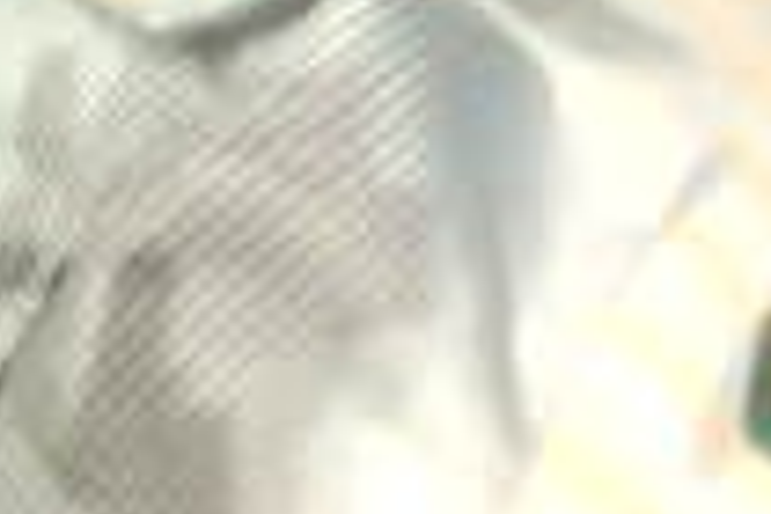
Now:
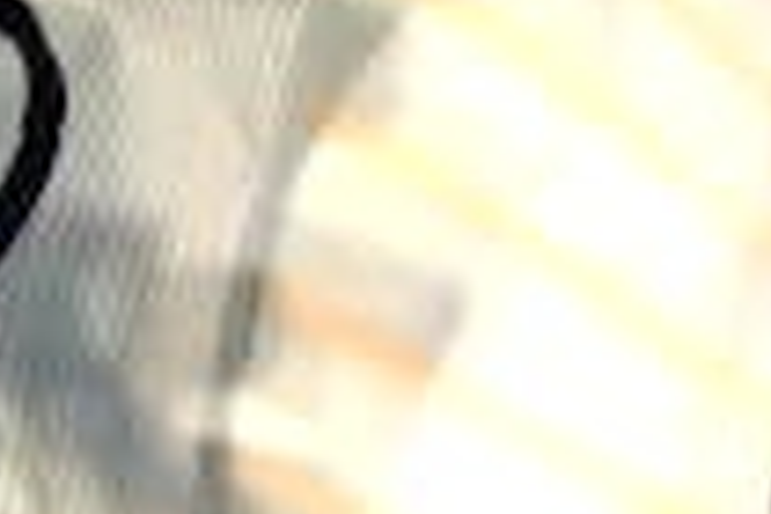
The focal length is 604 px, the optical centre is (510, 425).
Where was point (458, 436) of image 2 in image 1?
[719, 489]
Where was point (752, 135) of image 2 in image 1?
out of view
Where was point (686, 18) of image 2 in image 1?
out of view
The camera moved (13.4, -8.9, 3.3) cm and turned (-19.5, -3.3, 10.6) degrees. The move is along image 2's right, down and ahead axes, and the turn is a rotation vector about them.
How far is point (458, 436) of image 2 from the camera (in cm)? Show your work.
Match in image 1: (719, 489)
Lens distortion: too large to triangulate
Estimated depth ≈ 23.6 cm
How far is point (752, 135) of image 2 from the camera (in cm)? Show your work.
Match in image 1: out of view, so can't triangulate
Estimated depth ≈ 23.0 cm
